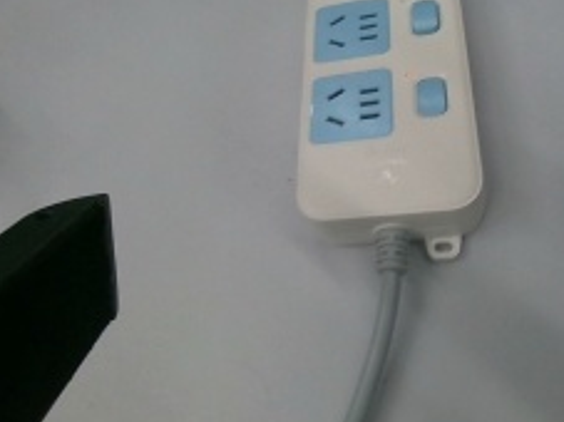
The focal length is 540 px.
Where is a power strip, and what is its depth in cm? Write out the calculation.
Pixel: (388, 137)
Opposite edges: (304, 85), (470, 85)
Apparent span = 470 - 304 = 166 px
Real span ≈ 7.0 cm
Depth = focal length · real span / apparent span = 540 · 7.0 / 166 = 22.8 cm
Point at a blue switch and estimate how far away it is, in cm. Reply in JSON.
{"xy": [426, 8], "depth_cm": 23.6}
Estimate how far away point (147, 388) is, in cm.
22.1
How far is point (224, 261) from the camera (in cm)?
23.9
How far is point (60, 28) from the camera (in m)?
0.356
